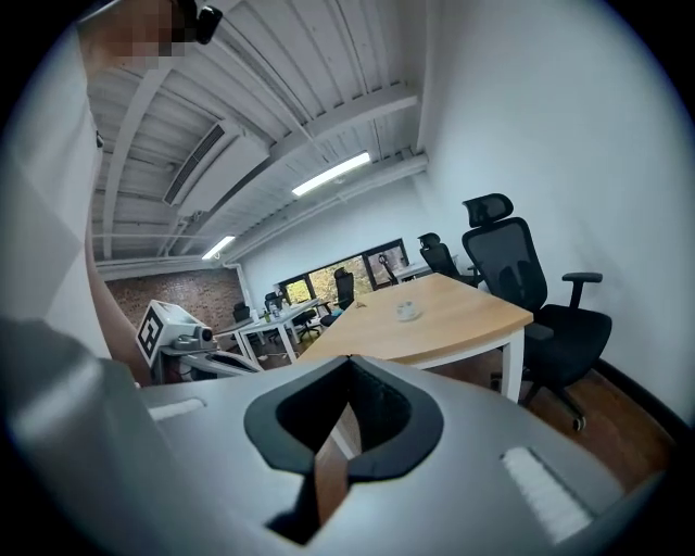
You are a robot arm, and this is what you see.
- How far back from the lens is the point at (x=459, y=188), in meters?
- 1.713 meters
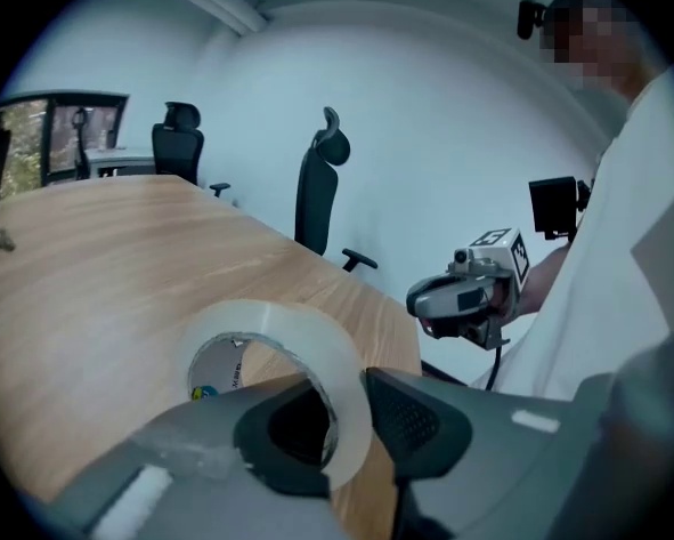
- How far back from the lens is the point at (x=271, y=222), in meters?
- 1.415 meters
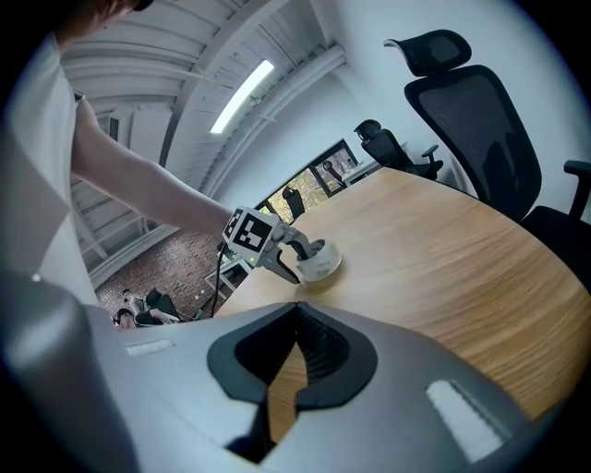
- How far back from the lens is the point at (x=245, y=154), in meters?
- 3.182 meters
